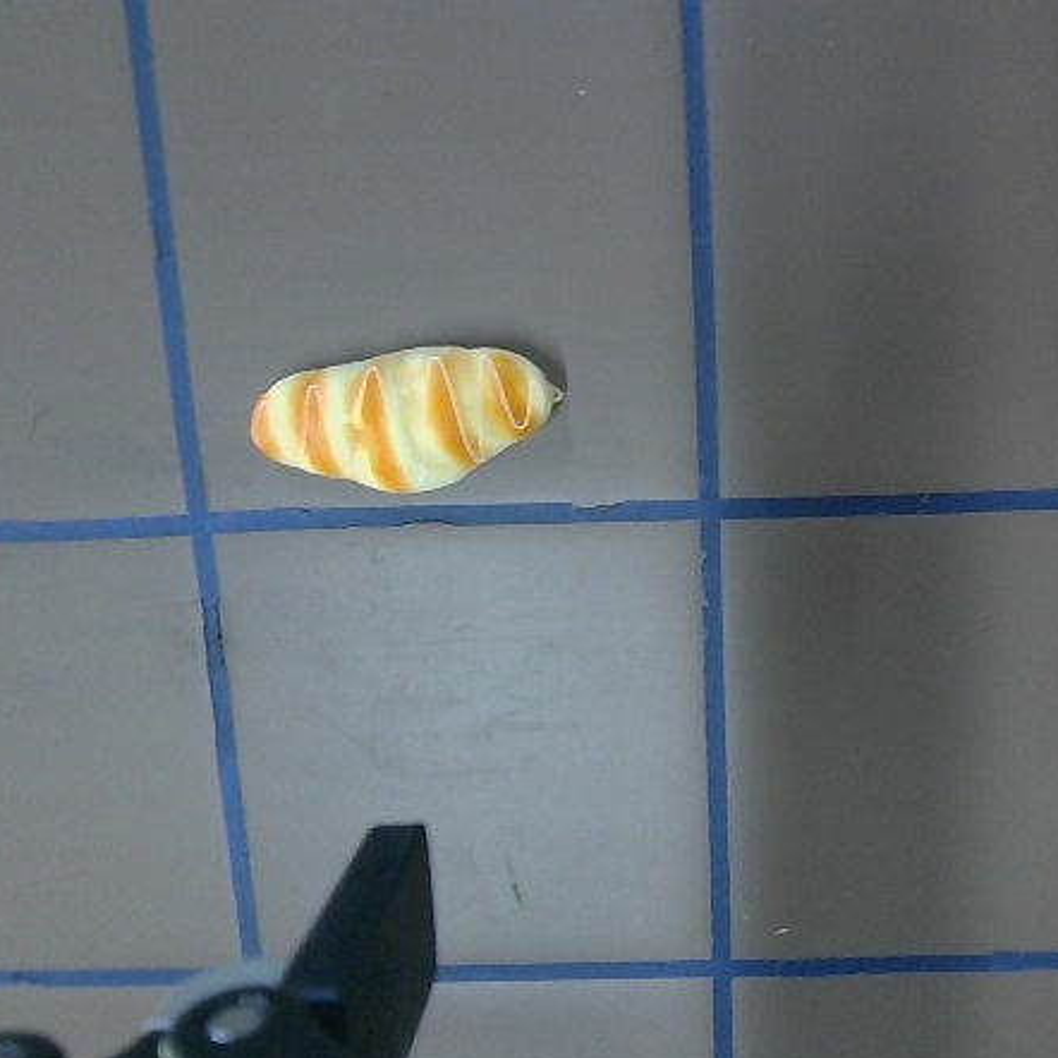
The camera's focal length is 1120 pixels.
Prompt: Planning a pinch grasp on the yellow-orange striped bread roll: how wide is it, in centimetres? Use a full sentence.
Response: In reality, the yellow-orange striped bread roll is 6.2 centimeters wide.

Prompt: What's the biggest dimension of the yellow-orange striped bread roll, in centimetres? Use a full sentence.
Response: Physically, the yellow-orange striped bread roll is about 13.6 centimeters in length.

